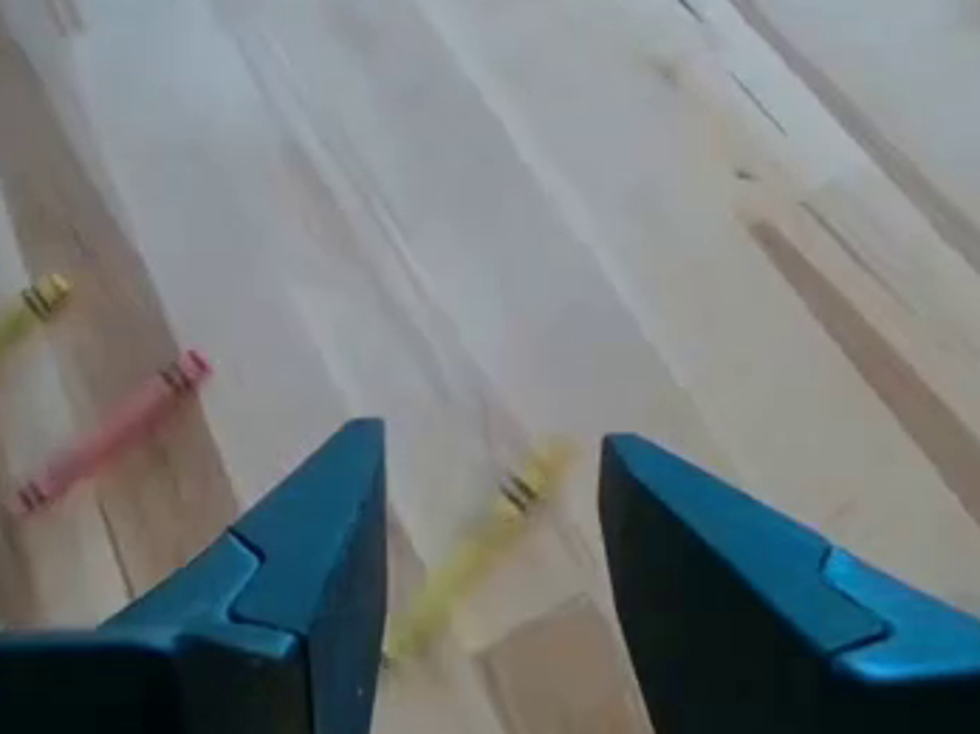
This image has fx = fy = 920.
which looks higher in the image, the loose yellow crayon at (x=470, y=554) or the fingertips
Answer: The fingertips.
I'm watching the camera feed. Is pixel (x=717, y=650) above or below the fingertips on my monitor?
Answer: Below.
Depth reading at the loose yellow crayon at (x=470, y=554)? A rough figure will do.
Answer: Around 26 cm.
